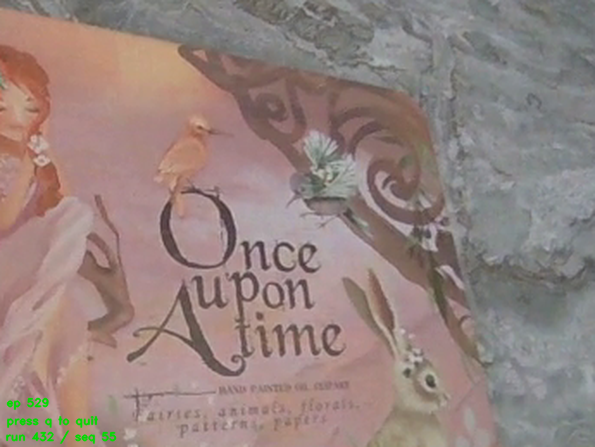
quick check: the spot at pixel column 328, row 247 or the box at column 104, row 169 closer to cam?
The box at column 104, row 169

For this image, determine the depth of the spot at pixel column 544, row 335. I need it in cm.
About 40.8 centimetres

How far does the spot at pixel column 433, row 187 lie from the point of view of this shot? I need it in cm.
About 27.6 centimetres

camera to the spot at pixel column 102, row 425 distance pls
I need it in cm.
About 17.5 centimetres

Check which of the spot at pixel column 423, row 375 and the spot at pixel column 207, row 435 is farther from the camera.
The spot at pixel column 423, row 375

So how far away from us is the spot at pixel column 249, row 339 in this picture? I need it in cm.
About 20.8 centimetres

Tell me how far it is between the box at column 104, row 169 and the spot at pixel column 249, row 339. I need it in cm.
About 6.8 centimetres

